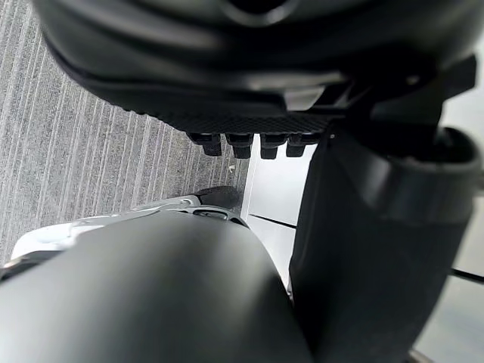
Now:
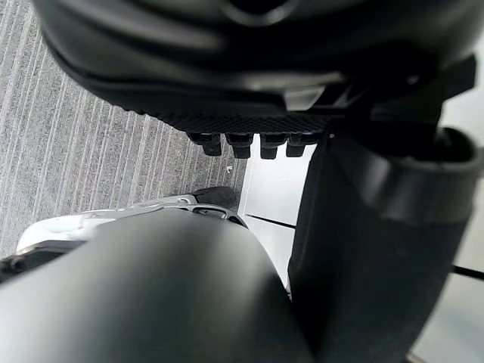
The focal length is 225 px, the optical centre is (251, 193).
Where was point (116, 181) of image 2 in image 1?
[118, 183]
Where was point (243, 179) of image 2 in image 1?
[246, 179]
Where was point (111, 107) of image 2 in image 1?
[112, 108]
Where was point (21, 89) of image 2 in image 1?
[21, 92]
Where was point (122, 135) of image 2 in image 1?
[123, 137]
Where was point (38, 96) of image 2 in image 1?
[39, 98]
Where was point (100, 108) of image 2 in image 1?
[101, 110]
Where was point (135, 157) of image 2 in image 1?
[137, 159]
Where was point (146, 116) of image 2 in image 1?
[147, 116]
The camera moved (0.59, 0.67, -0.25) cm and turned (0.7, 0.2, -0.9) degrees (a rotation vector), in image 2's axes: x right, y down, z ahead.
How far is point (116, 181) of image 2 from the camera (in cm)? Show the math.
Same point in image 1: (118, 183)
Lens distortion: small
Corrected for the turn = (118, 183) rotated by (-0.7, -0.2, 0.9) degrees = (117, 184)
Parallax in y = 184 − 181 = 3 px, too small to triangulate
Depth by eye ≈ 56.9 cm
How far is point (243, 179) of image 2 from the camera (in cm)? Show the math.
Same point in image 1: (246, 179)
Lens distortion: small
Corrected for the turn = (246, 179) rotated by (-0.7, -0.2, 0.9) degrees = (245, 182)
Parallax in y = 182 − 179 = 3 px, too small to triangulate
Depth by eye ≈ 60.6 cm
